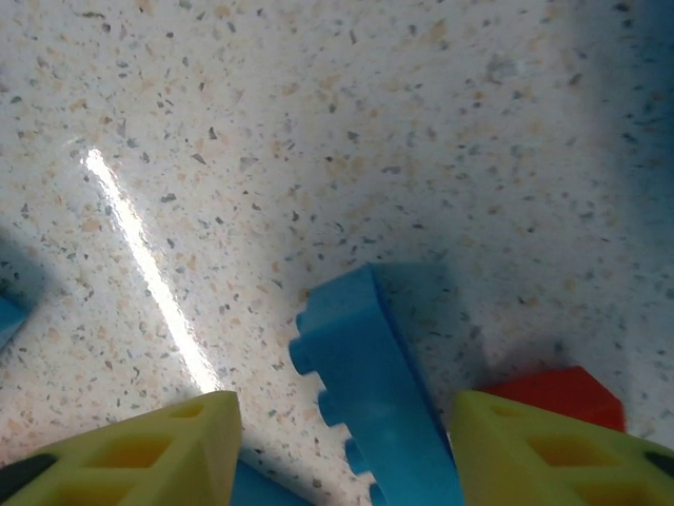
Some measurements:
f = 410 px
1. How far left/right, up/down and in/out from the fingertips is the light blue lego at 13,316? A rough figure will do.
4 in left / 0 in up / 1 in forward
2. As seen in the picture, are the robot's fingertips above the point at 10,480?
yes
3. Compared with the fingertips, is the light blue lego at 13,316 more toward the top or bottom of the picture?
top
